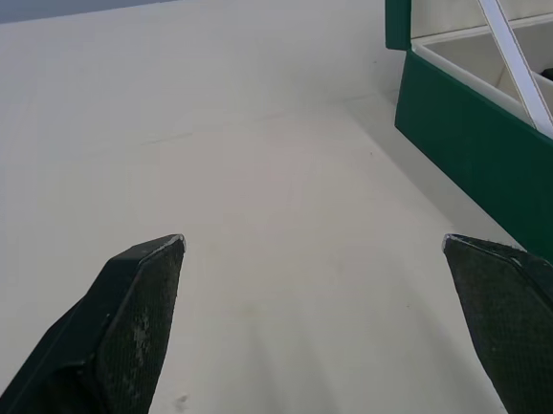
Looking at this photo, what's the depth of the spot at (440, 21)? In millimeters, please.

About 262 mm.

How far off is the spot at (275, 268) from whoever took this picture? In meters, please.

About 0.195 m.

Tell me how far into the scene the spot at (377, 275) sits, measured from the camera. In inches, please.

About 7.3 in.

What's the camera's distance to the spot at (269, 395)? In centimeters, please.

About 14.8 cm.

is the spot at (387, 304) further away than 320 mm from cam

No.

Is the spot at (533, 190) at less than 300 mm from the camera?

Yes.

